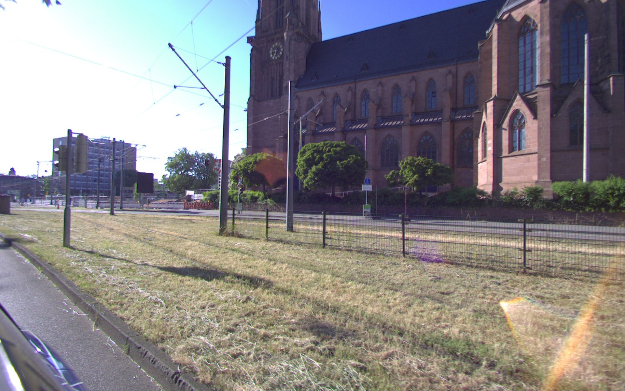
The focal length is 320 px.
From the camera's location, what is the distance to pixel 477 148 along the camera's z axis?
3713 cm

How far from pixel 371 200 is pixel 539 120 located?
1607 cm

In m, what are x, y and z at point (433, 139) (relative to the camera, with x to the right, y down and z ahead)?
(16.71, -7.03, 43.27)

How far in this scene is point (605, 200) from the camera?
2175 centimetres

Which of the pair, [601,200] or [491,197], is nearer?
[601,200]

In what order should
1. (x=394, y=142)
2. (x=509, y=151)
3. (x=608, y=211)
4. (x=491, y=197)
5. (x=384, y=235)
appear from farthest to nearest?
(x=394, y=142) > (x=509, y=151) > (x=491, y=197) > (x=608, y=211) > (x=384, y=235)

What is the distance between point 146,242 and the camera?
10276 mm

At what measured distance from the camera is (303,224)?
20.1 metres

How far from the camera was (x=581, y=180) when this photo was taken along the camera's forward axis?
27.1 metres

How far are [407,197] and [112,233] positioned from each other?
24.7m

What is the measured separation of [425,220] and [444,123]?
771 inches

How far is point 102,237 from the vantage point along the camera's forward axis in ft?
38.4

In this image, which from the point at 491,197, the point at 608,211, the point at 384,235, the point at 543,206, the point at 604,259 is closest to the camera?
the point at 604,259

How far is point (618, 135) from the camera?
84.8 feet

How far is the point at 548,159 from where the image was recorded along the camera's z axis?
27.9 meters

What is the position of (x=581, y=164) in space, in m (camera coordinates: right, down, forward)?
(22.94, -2.46, 27.19)

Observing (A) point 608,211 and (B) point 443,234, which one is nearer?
(B) point 443,234

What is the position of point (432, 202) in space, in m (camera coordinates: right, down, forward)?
(11.16, 0.74, 29.05)

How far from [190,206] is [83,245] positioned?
139ft

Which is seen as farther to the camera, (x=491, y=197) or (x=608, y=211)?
(x=491, y=197)

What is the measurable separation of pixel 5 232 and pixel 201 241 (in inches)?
303

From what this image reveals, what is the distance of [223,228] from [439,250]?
34.0ft

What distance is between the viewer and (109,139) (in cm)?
3121
